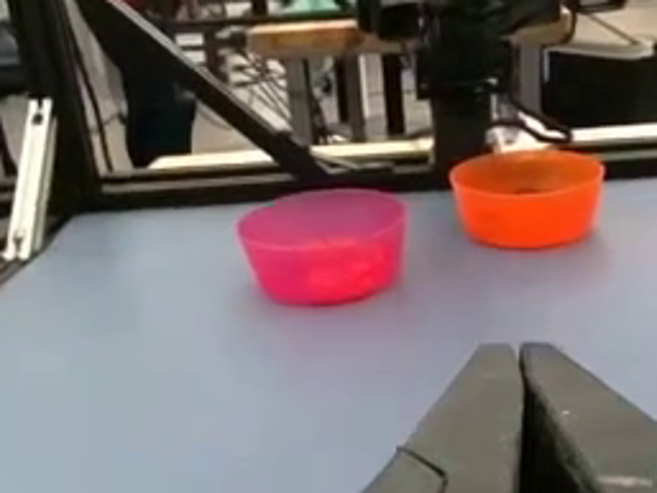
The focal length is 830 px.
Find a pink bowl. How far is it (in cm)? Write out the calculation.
Location: (320, 266)
Edge pixels: (246, 256), (401, 239)
Size in pixels = √((401 − 246)² + (256 − 239)²) = 156 px
Real size ≈ 10.2 cm
Distance from the camera = focal length × real size ÷ size in pixels = 830 × 10.2 ÷ 156 = 54.3 cm
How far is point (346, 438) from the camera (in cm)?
39.8
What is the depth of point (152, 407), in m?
0.433
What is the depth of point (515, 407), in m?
0.086
